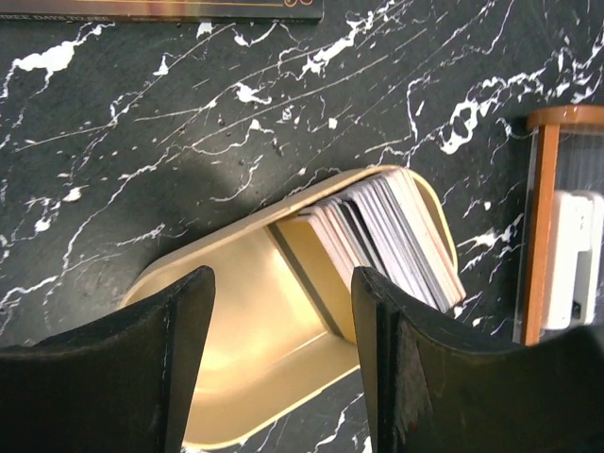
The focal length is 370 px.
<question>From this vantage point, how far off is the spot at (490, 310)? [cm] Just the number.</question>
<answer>29.0</answer>
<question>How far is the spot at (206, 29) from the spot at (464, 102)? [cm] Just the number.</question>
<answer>17.8</answer>
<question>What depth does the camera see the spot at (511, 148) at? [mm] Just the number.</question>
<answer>277</answer>
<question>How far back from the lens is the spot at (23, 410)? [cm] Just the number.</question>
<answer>4.9</answer>
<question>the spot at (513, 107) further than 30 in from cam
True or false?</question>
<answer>false</answer>
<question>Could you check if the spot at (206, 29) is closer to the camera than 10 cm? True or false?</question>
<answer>false</answer>
